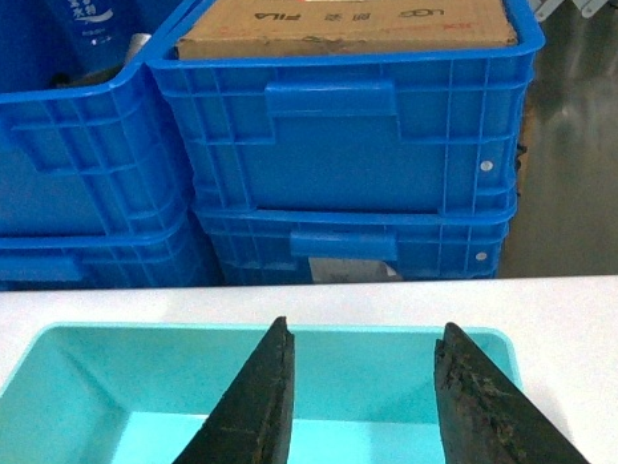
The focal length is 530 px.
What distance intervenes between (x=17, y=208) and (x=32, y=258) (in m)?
0.058

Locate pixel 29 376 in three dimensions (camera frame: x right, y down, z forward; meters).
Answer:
(-0.183, 0.095, 0.351)

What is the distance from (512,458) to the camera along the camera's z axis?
0.070 meters

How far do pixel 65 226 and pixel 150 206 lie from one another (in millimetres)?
95

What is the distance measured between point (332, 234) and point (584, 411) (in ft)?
0.827

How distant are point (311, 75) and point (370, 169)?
3.96 inches

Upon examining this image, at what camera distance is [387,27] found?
18.42 inches

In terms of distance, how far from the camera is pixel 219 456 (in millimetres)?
68

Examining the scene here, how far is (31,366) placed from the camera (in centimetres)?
35.3

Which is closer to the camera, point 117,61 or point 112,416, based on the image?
point 112,416

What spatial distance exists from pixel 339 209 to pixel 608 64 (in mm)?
1581

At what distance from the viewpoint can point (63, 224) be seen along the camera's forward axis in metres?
0.516

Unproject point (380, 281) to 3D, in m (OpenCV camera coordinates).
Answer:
(0.074, 0.051, 0.548)

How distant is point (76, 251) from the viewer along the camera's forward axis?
533mm

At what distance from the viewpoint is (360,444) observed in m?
0.380

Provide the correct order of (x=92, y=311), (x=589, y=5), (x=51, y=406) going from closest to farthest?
(x=51, y=406)
(x=92, y=311)
(x=589, y=5)

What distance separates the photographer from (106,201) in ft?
1.608

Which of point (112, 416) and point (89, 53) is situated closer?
point (112, 416)

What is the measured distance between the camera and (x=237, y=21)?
50.1 cm

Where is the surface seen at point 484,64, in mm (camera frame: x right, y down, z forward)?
(131, -125, 390)

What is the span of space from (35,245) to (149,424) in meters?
0.228

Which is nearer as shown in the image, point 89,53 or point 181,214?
point 181,214

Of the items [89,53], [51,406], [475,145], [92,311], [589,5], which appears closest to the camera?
[51,406]
